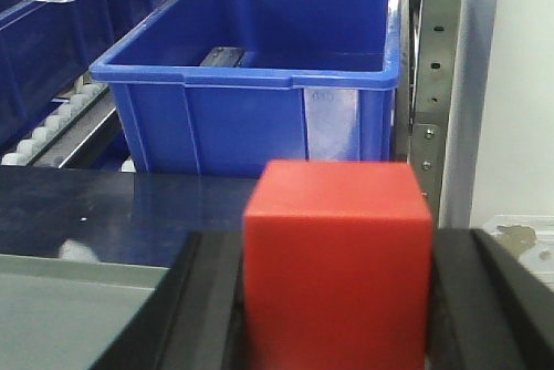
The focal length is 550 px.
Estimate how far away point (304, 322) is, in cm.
9.5
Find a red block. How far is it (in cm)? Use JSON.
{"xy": [338, 234], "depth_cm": 8.9}
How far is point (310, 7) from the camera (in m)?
1.002
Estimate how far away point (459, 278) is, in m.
0.090
